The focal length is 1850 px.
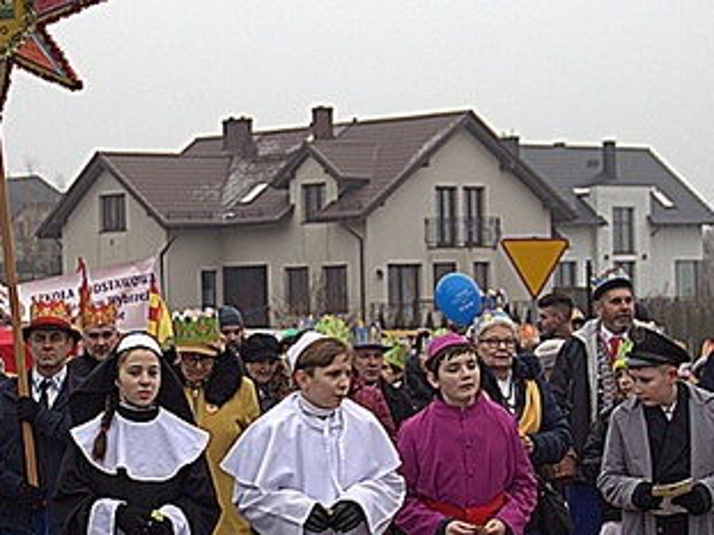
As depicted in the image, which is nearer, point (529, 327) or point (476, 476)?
point (476, 476)

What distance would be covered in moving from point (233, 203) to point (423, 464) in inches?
2223

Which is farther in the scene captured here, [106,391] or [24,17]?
[24,17]

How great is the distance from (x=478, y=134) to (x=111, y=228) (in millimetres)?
13152

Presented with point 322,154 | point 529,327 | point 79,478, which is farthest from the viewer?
point 322,154

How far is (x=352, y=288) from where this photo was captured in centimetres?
6172

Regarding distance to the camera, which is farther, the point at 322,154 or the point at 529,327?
the point at 322,154

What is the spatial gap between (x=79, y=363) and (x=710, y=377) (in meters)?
4.02

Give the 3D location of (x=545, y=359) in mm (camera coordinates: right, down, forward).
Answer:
(1191, 583, 11789)

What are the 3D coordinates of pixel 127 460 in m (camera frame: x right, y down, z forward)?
(-0.95, 0.80, 7.61)

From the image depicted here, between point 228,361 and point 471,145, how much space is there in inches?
2139

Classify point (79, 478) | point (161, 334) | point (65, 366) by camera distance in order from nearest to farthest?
point (79, 478) → point (65, 366) → point (161, 334)

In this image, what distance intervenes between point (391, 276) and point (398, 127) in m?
6.03

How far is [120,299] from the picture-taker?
17.1 meters

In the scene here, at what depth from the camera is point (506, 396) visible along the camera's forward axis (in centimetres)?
1031

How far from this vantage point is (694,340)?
45.9 meters

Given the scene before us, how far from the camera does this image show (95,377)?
7788 millimetres

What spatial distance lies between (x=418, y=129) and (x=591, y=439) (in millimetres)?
53398

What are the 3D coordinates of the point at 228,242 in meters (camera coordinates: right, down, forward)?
(-4.46, -0.88, 64.10)

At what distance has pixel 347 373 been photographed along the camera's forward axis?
25.8 feet

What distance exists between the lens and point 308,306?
60.9 m

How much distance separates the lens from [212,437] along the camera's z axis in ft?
31.8

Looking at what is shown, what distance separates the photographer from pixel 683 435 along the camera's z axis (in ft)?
27.3
